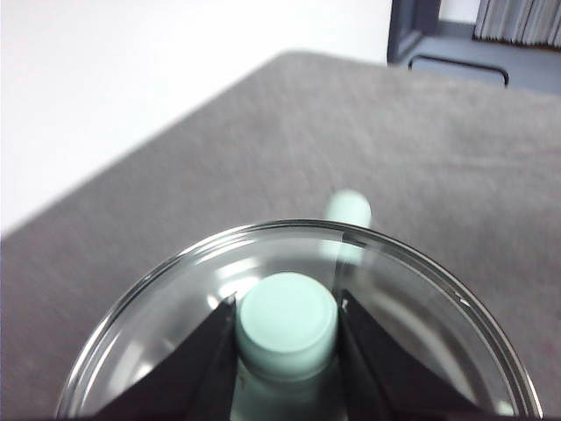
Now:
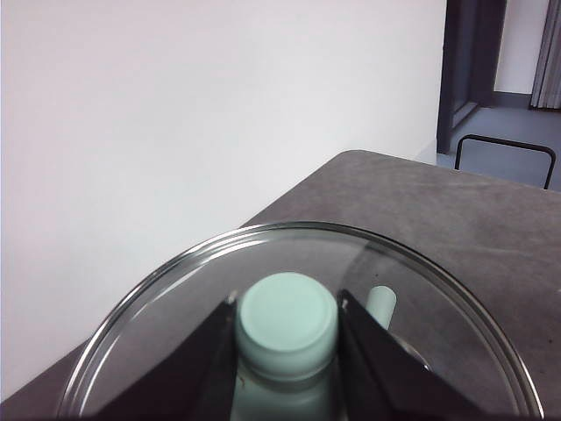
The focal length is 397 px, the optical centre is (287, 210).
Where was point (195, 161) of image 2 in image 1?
[52, 28]
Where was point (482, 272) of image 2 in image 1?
[464, 187]
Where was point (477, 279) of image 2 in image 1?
[458, 196]
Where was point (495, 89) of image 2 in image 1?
[440, 16]
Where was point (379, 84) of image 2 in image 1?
out of view
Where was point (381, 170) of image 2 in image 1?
[330, 72]
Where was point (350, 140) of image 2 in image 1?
[290, 38]
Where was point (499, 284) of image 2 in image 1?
[486, 202]
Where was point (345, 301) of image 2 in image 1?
on the gripper
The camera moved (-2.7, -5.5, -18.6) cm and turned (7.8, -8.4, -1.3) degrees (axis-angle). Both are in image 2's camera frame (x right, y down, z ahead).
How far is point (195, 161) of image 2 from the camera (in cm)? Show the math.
Same point in image 1: (52, 28)
Lens distortion: small
Corrected for the turn = (52, 28) rotated by (-7.8, 8.4, 1.3) degrees = (137, 96)
Shift in y = 96 - 161 = -65 px
Pixels from centre = 96 - 210 = -114 px
Depth = (focal length · move down - pixels from centre · move ahead) / shift = (397 · (-5.5) - (-114) · (-18.6)) / (-65) = (-2183.5 - 2120.4) / (-65) = -4303.9 / (-65) = 66.2 cm
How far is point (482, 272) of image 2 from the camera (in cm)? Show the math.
Same point in image 1: (464, 187)
Lens distortion: small
Corrected for the turn = (464, 187) rotated by (-7.8, 8.4, 1.3) degrees = (540, 247)
Shift in x = 540 - 482 = 58 px
Pixels from centre = 540 - 287 = 253 px
Depth = (focal length · move right - pixels from centre · move ahead) / shift = (397 · (-2.7) - 253 · (-18.6)) / 58 = (-1071.9 - (-4705.8)) / 58 = 3633.9 / 58 = 62.7 cm
